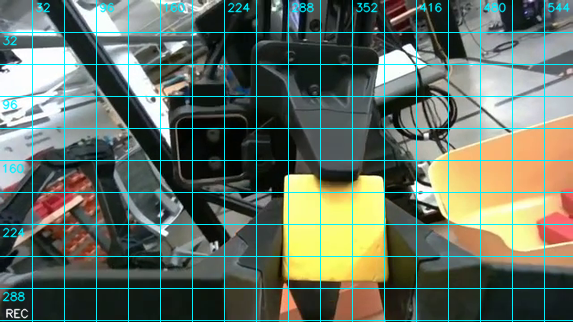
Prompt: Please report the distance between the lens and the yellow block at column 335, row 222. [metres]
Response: The camera is 0.09 m from the yellow block at column 335, row 222.

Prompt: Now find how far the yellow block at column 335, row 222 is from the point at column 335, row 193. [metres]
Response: Approximately 0.01 m.

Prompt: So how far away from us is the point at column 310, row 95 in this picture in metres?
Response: 0.13 m, roughly.

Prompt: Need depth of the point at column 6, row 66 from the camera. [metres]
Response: Approximately 3.30 m.

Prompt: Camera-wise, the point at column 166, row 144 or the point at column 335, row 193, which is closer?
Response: The point at column 335, row 193 is nearer the lens.

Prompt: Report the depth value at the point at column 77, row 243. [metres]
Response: That's 2.53 m.

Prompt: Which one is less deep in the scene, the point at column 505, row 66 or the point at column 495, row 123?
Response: the point at column 495, row 123

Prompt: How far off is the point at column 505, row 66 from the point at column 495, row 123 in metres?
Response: Estimated: 1.44 m.

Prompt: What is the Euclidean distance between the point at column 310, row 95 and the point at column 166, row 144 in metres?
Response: 0.46 m or so.

